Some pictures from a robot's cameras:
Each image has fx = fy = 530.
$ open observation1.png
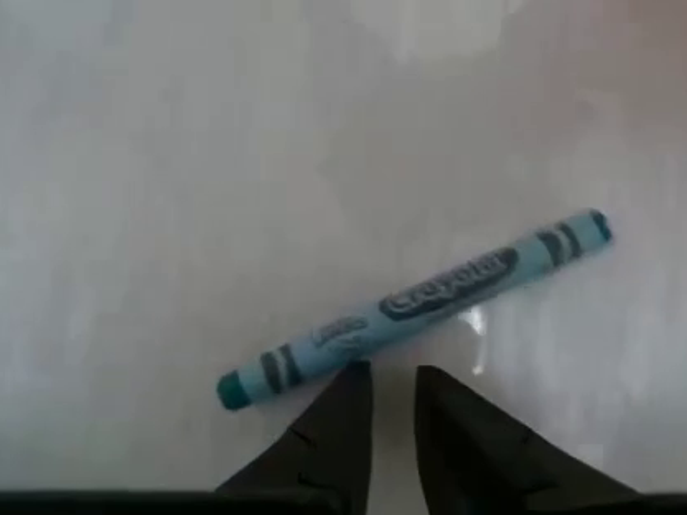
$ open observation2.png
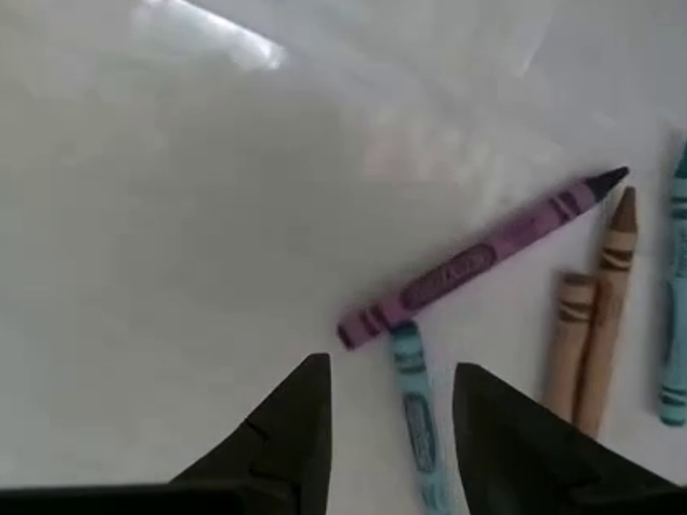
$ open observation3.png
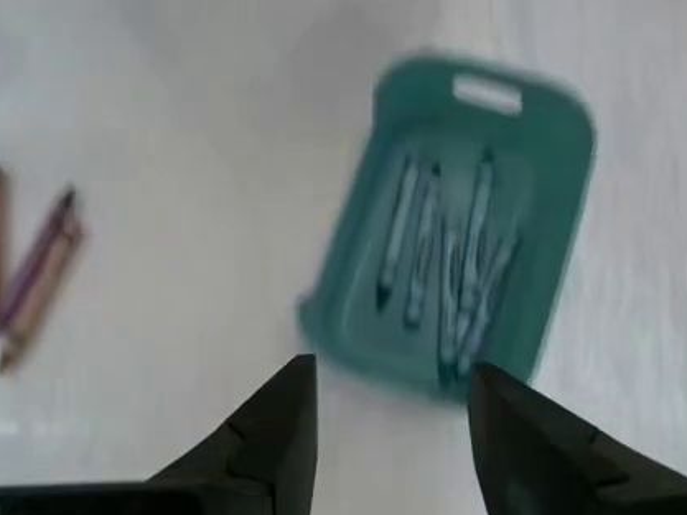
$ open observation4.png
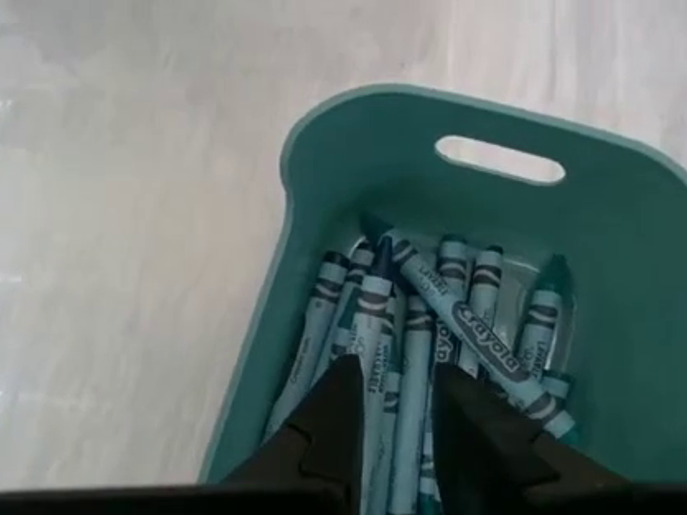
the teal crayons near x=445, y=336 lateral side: right
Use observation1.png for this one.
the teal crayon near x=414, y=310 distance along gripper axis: 0.5 cm
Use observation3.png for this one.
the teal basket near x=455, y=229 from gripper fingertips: 19.3 cm
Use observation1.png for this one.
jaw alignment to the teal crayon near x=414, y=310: 0.3 cm to the right / 1.5 cm up
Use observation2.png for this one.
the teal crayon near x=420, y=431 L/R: right
